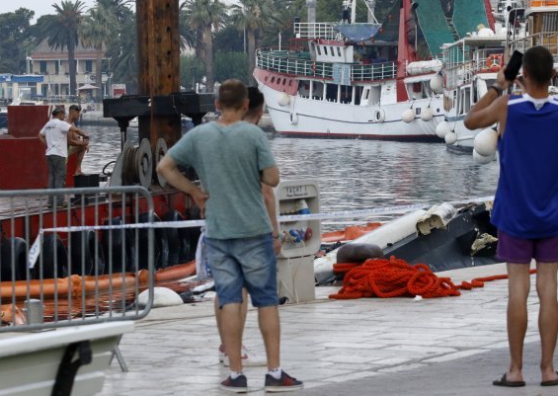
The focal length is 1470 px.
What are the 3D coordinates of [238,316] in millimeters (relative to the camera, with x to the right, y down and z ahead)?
(-232, 679, 8449)

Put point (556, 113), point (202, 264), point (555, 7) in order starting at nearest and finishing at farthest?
point (556, 113)
point (202, 264)
point (555, 7)

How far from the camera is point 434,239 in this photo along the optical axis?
17.8 metres

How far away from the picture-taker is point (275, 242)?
8.67 metres

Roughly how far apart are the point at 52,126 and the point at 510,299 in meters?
15.0

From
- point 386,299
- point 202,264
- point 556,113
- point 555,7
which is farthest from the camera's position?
point 555,7

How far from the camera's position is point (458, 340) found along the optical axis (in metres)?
10.3

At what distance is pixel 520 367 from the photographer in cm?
797

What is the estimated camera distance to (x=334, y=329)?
35.9 feet

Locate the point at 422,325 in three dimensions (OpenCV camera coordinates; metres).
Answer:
(1.07, 0.96, 11.03)

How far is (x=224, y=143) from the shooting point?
820 cm

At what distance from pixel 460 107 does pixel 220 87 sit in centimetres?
6656

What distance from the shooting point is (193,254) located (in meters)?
19.1

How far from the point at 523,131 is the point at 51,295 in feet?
19.3

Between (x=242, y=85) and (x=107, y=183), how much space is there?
1324 cm

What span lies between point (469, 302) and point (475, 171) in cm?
4871

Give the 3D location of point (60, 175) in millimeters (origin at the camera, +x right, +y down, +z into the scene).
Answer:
(-3340, -349, 22602)

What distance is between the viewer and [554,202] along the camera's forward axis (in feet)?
25.9

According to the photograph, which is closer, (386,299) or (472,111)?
(472,111)

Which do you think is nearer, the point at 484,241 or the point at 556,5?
the point at 484,241

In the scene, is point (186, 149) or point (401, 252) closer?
point (186, 149)

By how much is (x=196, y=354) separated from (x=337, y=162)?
194 ft

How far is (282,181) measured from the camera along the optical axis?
1295 centimetres
